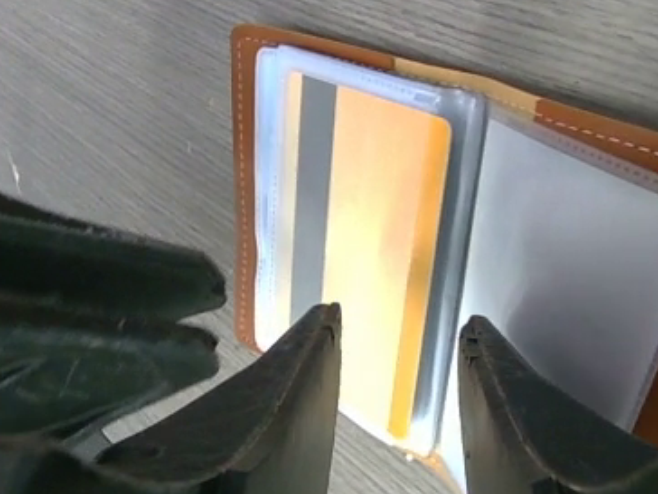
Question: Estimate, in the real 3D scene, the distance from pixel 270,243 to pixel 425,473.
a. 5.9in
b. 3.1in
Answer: b.

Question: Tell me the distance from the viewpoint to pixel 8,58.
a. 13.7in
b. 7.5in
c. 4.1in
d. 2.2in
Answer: a.

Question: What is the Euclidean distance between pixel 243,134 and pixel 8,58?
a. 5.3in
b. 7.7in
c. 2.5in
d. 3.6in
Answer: b.

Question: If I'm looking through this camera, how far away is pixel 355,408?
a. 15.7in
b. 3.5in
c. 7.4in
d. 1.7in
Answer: c.

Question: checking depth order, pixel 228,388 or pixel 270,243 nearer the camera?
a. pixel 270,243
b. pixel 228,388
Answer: b.

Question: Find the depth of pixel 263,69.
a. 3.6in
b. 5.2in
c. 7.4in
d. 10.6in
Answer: c.

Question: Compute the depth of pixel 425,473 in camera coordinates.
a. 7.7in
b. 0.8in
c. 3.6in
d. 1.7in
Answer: a.

